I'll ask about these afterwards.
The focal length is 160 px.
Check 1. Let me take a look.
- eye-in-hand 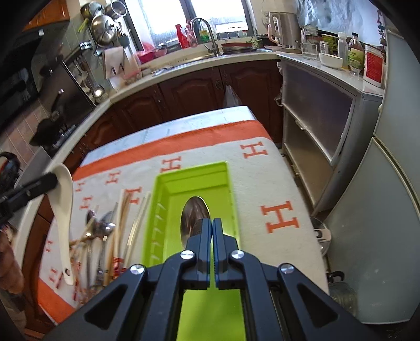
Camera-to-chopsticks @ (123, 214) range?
27.6 centimetres
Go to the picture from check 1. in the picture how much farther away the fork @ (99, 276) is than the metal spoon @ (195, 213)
5.3 centimetres
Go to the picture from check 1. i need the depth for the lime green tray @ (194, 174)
25.3 centimetres
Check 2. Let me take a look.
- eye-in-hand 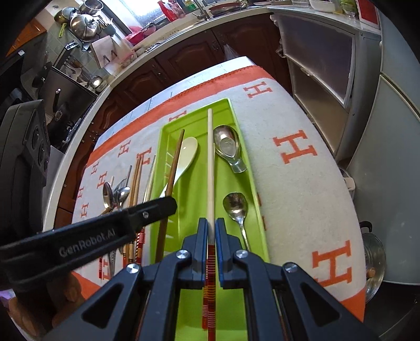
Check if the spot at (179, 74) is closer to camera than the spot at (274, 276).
no
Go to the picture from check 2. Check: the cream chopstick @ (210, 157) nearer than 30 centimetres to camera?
yes
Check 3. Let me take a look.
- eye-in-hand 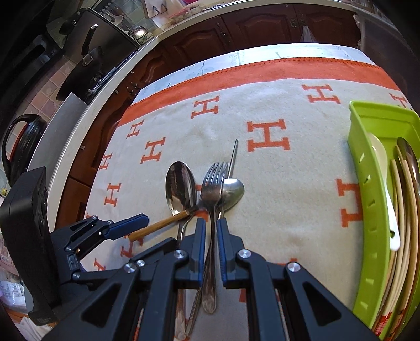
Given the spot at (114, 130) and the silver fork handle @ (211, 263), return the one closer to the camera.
the silver fork handle @ (211, 263)
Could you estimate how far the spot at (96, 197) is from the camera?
28.0 centimetres
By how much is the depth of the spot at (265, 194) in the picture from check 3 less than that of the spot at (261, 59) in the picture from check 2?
58.9 centimetres
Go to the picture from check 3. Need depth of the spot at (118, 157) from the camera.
29.4 centimetres
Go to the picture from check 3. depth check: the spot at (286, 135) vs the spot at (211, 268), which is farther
the spot at (286, 135)
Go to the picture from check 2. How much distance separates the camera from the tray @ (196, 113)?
22.7 centimetres
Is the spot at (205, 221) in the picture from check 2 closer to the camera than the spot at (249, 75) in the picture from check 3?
yes
